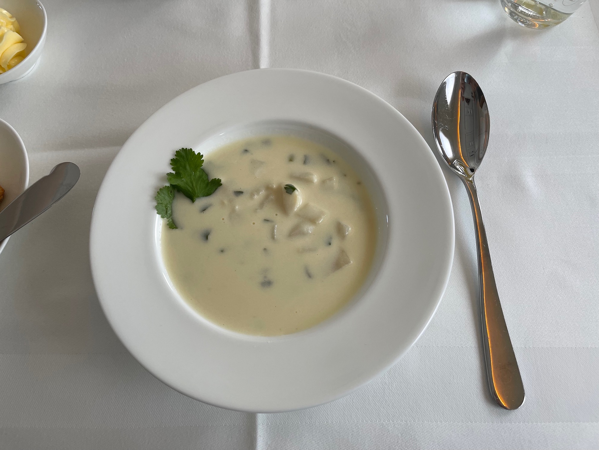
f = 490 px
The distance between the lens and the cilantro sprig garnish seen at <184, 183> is 0.32 m.
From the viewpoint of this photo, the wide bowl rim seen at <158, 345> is 0.28 m away.
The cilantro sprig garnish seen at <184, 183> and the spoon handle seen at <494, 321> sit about 0.22 m from each other.
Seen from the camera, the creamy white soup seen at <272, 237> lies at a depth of 0.32 m.
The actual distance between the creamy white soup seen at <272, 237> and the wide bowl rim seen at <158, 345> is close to 0.10 m.
